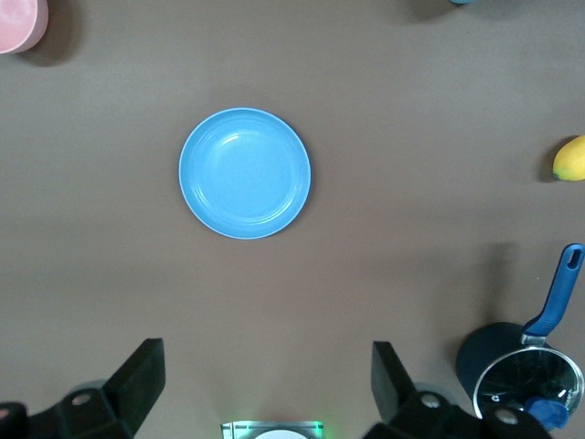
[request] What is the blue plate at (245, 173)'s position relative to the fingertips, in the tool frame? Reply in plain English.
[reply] Along the gripper's own axes, the blue plate at (245, 173) is offset from the fingertips by 6.2 centimetres left, 8.8 centimetres up and 40.0 centimetres forward.
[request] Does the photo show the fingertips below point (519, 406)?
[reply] No.
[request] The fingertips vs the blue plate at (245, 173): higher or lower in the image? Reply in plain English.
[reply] The fingertips are lower in the image.
